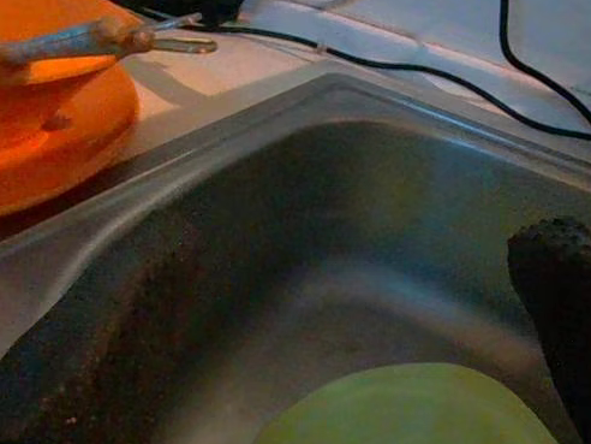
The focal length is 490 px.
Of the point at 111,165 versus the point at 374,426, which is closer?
the point at 111,165

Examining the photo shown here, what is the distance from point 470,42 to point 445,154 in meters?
0.13

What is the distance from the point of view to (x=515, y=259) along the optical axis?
3.67 inches

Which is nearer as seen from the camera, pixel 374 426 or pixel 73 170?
pixel 73 170

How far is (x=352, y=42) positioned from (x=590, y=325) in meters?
0.45

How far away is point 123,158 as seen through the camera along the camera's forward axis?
259 millimetres

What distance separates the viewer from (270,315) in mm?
393

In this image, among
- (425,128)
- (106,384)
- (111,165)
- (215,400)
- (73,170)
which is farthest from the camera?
(425,128)

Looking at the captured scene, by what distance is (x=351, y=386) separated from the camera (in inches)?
14.54

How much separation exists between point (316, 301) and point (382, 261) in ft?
0.23

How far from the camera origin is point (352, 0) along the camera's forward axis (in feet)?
1.53

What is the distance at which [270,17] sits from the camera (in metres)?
0.50

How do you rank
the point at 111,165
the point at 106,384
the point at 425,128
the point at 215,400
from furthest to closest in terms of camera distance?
the point at 425,128, the point at 215,400, the point at 111,165, the point at 106,384

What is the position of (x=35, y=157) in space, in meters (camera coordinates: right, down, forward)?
(-0.124, -0.031, 0.236)

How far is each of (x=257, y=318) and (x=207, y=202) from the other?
13.7 cm

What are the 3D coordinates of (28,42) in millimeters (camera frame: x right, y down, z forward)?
(-80, -54, 146)

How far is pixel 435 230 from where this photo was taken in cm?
41.0

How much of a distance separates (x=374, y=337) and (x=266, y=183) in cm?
17.6

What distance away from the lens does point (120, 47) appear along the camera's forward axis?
0.408 feet

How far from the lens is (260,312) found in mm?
383

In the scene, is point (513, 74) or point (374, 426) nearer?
point (374, 426)

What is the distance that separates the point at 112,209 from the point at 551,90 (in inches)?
14.51

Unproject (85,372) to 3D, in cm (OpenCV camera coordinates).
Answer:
(-2.6, 1.8, 6.1)
